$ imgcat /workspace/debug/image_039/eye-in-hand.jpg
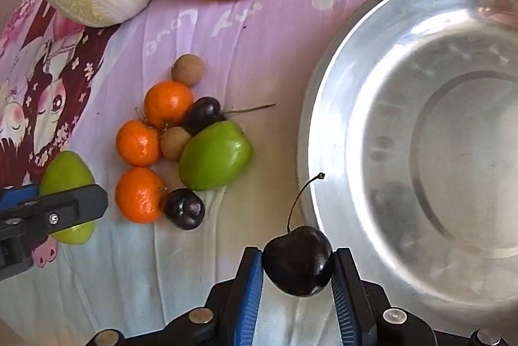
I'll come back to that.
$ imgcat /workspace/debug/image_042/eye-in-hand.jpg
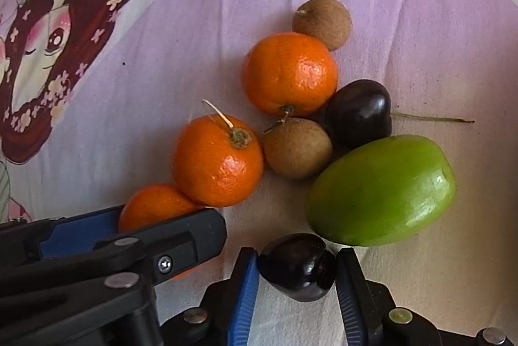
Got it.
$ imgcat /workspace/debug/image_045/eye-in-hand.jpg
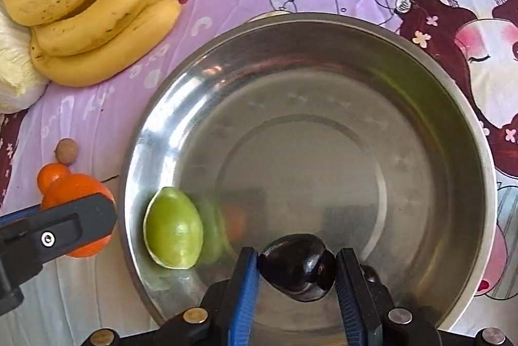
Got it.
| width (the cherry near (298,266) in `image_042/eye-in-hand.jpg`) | 2.7 cm |
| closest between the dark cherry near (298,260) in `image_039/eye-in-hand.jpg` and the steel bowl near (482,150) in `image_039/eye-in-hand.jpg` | the dark cherry |
